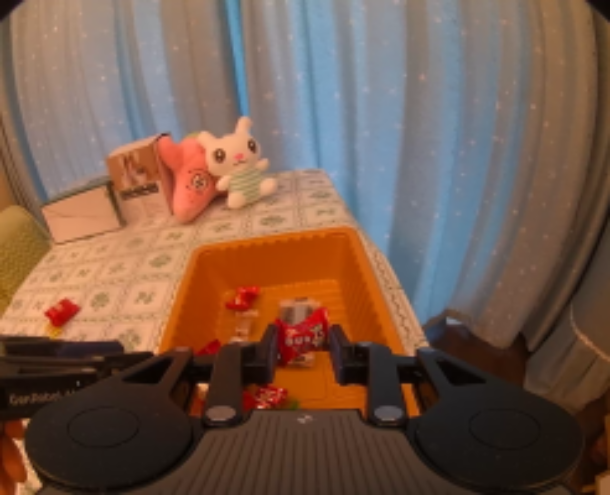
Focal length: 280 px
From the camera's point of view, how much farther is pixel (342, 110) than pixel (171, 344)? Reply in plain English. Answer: Along the optical axis, pixel (342, 110) is offset behind pixel (171, 344) by 18.2in.
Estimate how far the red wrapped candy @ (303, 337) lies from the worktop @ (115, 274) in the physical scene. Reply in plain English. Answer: The estimated distance from the red wrapped candy @ (303, 337) to the worktop @ (115, 274) is 18.6in.
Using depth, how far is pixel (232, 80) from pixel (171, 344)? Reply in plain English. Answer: The segment joining pixel (232, 80) and pixel (171, 344) has a length of 26.9in.
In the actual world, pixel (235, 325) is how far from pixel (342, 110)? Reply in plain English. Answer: Pixel (235, 325) and pixel (342, 110) are 25.6in apart.
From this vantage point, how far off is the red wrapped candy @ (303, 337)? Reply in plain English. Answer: The red wrapped candy @ (303, 337) appears at a camera distance of 5.4in.
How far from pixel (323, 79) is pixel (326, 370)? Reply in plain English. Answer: The direct distance between pixel (326, 370) and pixel (323, 79) works out to 27.7in.
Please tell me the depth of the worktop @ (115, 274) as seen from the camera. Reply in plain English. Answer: The estimated depth of the worktop @ (115, 274) from the camera is 17.8in.
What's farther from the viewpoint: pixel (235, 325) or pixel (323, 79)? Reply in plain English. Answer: Looking at pixel (235, 325) and pixel (323, 79), the one further back is pixel (323, 79).
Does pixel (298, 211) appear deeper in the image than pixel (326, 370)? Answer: Yes.
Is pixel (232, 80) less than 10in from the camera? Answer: No.
